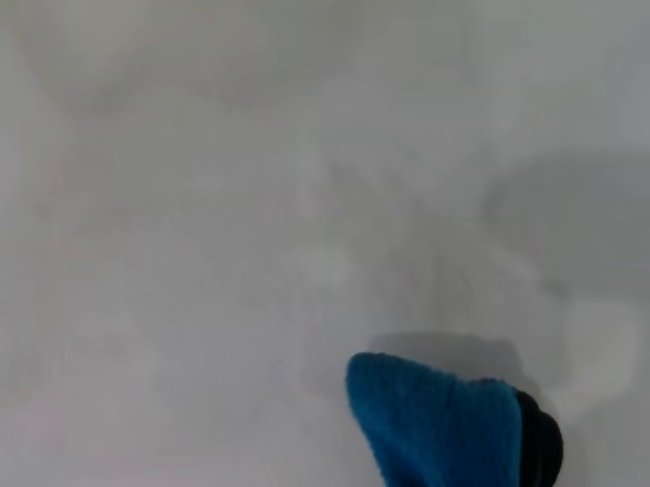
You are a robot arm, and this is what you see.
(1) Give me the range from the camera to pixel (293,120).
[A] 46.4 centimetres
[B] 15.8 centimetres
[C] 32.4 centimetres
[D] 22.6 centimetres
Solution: D
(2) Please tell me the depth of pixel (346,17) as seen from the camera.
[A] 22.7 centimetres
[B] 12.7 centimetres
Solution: A
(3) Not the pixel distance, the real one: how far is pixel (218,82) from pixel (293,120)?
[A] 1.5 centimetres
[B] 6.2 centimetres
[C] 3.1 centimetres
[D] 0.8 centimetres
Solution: C
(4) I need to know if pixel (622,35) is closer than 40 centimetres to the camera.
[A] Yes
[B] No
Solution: A
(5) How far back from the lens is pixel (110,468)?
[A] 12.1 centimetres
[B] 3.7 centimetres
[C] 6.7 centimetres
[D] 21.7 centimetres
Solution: D
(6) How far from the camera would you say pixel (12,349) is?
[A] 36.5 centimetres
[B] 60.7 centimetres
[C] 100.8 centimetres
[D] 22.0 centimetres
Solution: D
